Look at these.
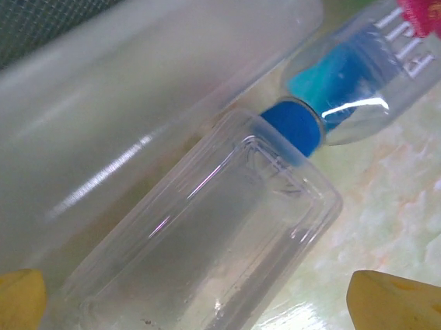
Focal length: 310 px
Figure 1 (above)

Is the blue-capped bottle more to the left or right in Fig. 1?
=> right
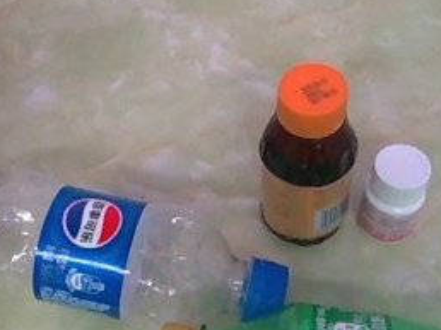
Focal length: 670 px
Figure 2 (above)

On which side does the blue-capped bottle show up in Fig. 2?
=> left
